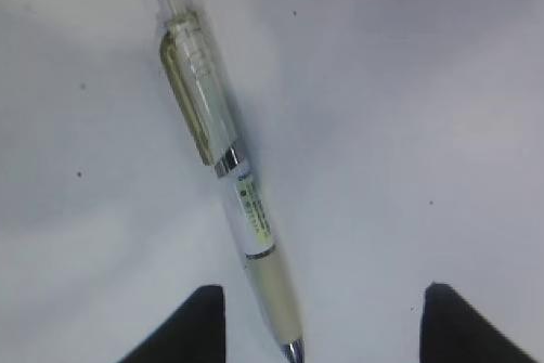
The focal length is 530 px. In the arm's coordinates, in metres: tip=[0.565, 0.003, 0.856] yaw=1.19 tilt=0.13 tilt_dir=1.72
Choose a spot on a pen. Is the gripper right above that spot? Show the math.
Pen: at (185, 53)
Spot straight below the gripper: (299, 205)
Gap right in the picture ≈ -0.036 m
Gap up in the picture ≈ 0.055 m
Picture right, in the arm's axes = (cos(yaw), sin(yaw)) = (cos(1.19), sin(1.19)) = (0.372, 0.928)
Picture up, in the arm's axes = (-sin(yaw), cos(yaw)) = (-0.928, 0.372)
Move = gap right × picture right + gap up × picture up = -0.036 × (0.372, 0.928) + 0.055 × (-0.928, 0.372) = (-0.064, -0.013) m
New position = tip + move = (0.565, 0.003) + (-0.064, -0.013) = (0.501, -0.010) m
Distance to move = √((-0.064)² + (-0.013)²) = 0.065 m
Lined up (within 0.02 m)? 0.065 ≥ 0.02, so no
